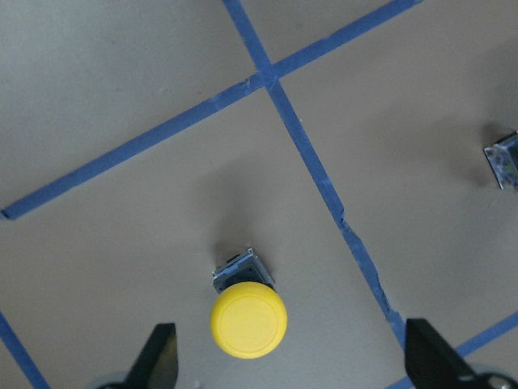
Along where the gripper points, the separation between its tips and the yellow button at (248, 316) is 0.9 inches.
